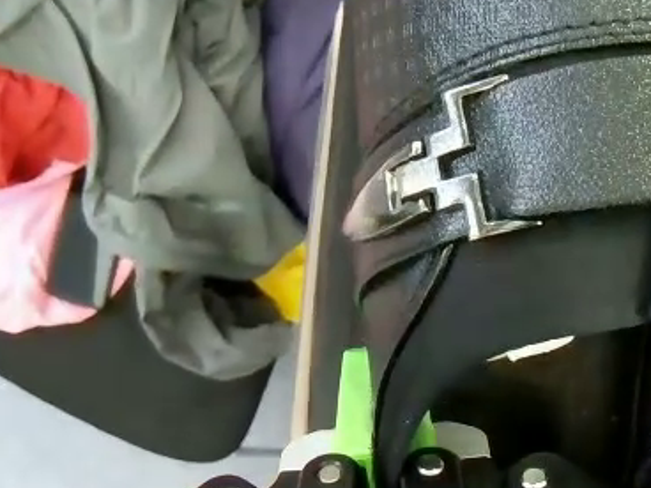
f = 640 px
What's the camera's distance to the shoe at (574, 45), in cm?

Around 8.0cm

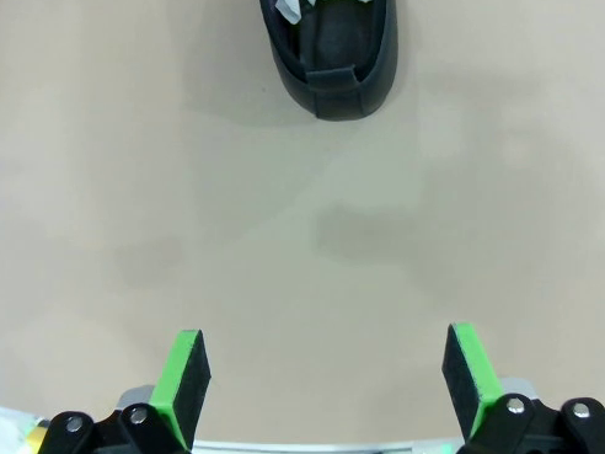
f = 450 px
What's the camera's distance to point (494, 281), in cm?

Around 31.2cm

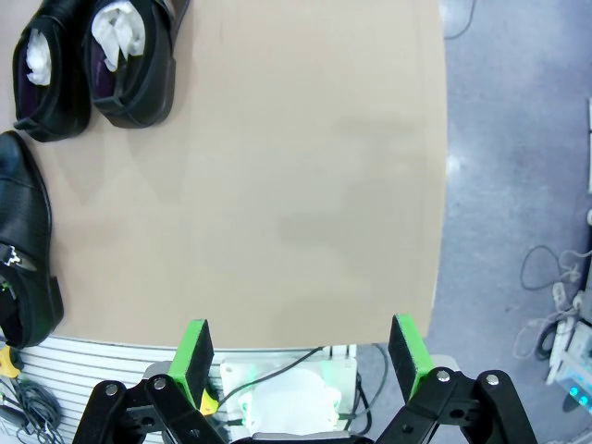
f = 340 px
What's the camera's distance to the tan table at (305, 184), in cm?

Around 36.2cm

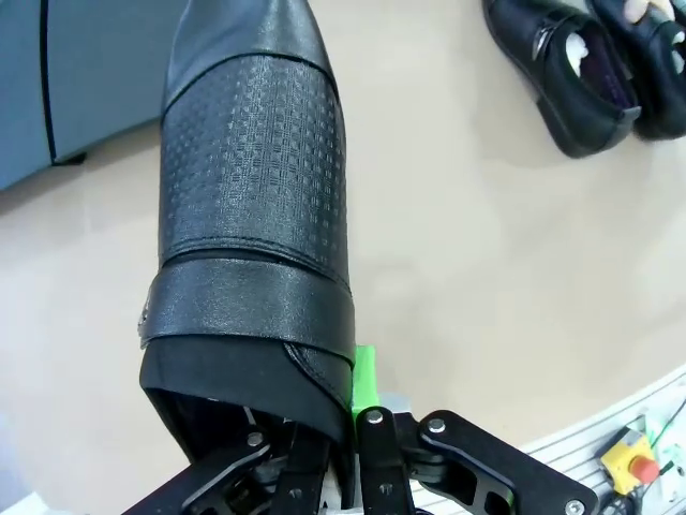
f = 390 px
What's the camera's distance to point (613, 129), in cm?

Around 27.9cm

